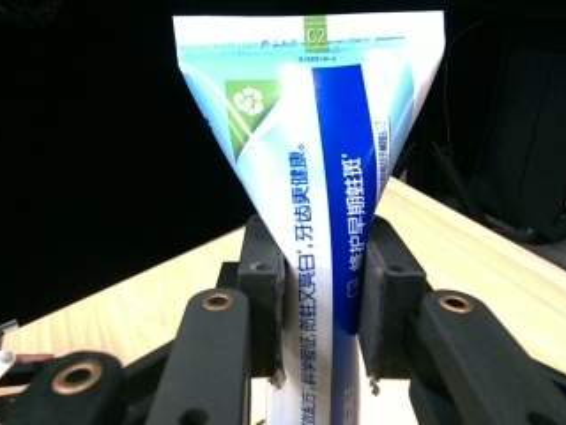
How far does the tube at (319,220) lie from the point of view of this shot, in cm?
8.1 cm

depth check: the spot at pixel (372,54) beyond the spot at pixel (531,224)?
no

camera to the spot at pixel (414,43) distance pls
Answer in cm.
8.5 cm

Distance from camera to the spot at pixel (296,224): does it exceed 4 cm?
yes

Can you tell how far the spot at pixel (370,208) is from the camera, in cm?
8.3 cm

Is the spot at pixel (508,236) nearer than 190 cm to the camera or not?
yes

